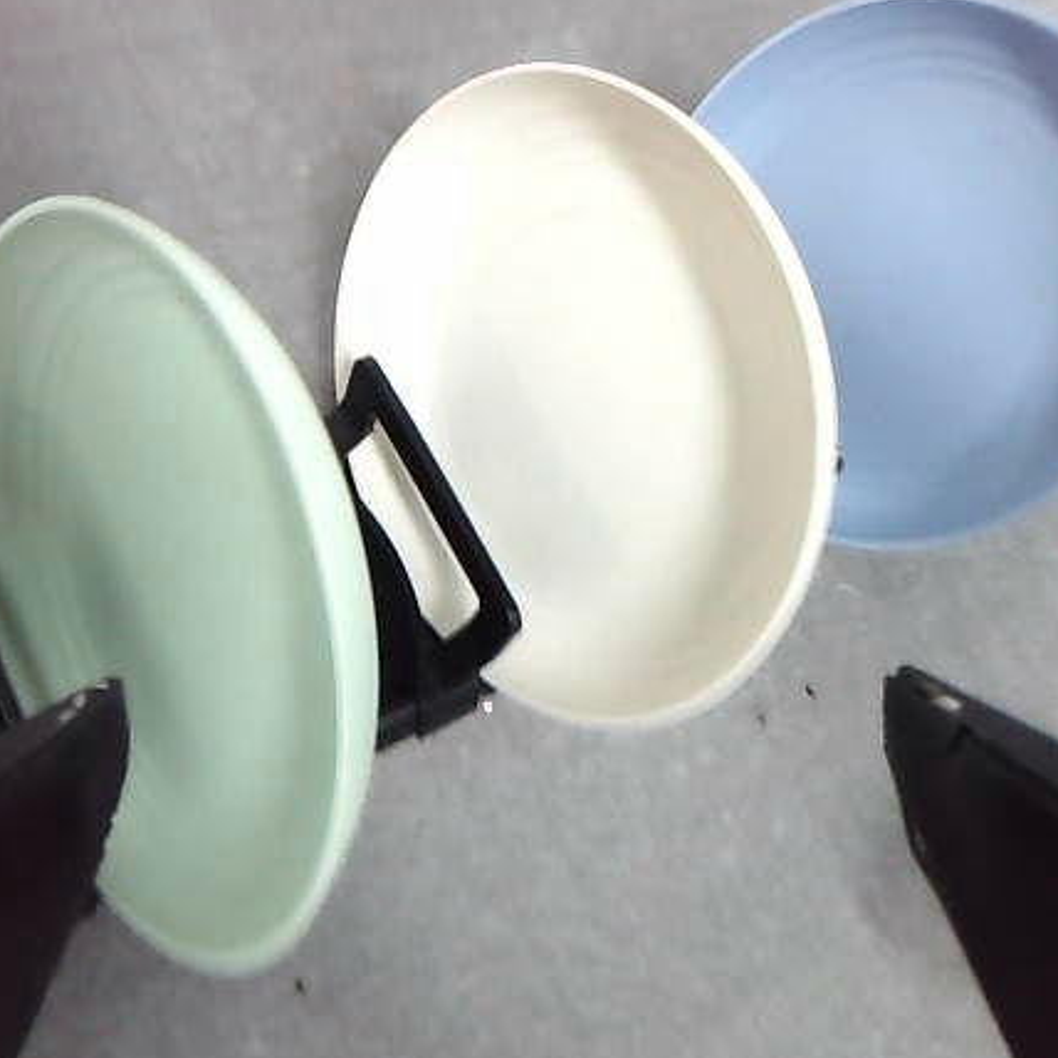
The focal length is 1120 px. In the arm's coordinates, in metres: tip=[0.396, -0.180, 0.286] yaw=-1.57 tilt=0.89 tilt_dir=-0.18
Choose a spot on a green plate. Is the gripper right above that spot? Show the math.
Green plate: at (154, 517)
Going straight down, the gripper lands at: (335, 968)
Gap right in the image ≈ -0.065 m
Gap up in the image ≈ 0.103 m
Image right, in the arm's axes = (cos(yaw), sin(yaw)) = (cos(-1.57), sin(-1.57)) = (0.001, -1.000)
Image up, in the arm's axes = (-sin(yaw), cos(yaw)) = (1.000, 0.001)
Move = gap right × image right + gap up × image up = -0.065 × (0.001, -1.000) + 0.103 × (1.000, 0.001) = (0.103, 0.065) m
Target = tip + move = (0.396, -0.180) + (0.103, 0.065) = (0.499, -0.115) m
Length of the move = √(0.103² + 0.065²) = 0.122 m
Lined up (within 0.02 m)? 0.122 ≥ 0.02, so no
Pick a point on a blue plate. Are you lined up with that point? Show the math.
Blue plate: at (967, 184)
Going straight down, the gripper lands at: (335, 968)
Gap right in the image ≈ 0.195 m
Gap up in the image ≈ 0.245 m
Image right, in the arm's axes = (cos(yaw), sin(yaw)) = (cos(-1.57), sin(-1.57)) = (0.001, -1.000)
Image up, in the arm's axes = (-sin(yaw), cos(yaw)) = (1.000, 0.001)
Move = gap right × image right + gap up × image up = 0.195 × (0.001, -1.000) + 0.245 × (1.000, 0.001) = (0.245, -0.195) m
Target = tip + move = (0.396, -0.180) + (0.245, -0.195) = (0.641, -0.375) m
Length of the move = √(0.245² + (-0.195)²) = 0.313 m
Lined up (within 0.02 m)? 0.313 ≥ 0.02, so no
